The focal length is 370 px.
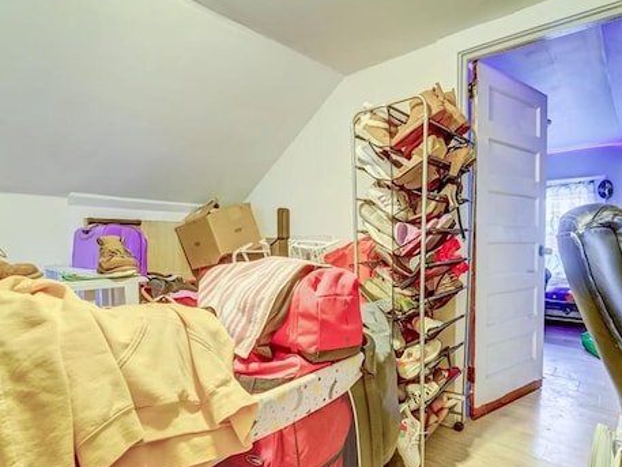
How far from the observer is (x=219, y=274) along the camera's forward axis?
1127 mm

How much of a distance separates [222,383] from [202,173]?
8.71 feet

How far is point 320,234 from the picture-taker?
2877mm

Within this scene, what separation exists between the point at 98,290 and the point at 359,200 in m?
1.45

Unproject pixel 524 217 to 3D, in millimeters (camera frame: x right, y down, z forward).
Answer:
(1397, -102, 2348)

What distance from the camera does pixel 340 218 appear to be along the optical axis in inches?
107

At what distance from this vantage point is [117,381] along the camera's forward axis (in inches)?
20.6

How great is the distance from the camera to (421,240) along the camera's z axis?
5.22 ft

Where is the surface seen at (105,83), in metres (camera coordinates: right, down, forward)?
(-1.13, -0.82, 2.15)

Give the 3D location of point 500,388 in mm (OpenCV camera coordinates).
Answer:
(1168, 957, 2170)

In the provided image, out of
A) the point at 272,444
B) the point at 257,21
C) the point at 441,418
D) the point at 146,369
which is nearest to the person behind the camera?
the point at 146,369

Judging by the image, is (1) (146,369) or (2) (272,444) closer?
(1) (146,369)

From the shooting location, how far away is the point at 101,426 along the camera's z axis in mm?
485

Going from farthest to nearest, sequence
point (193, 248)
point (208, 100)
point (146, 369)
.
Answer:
point (193, 248), point (208, 100), point (146, 369)

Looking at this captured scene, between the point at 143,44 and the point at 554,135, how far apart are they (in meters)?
4.59

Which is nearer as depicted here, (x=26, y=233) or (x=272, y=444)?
(x=272, y=444)

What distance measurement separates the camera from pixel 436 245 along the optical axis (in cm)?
175

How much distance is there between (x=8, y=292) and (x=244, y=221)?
2521mm

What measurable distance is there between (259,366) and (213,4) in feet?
6.26

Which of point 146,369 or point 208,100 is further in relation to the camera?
point 208,100

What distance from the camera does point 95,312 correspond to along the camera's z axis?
576 millimetres

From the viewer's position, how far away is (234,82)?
2.48 meters

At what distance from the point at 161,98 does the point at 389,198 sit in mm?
1570
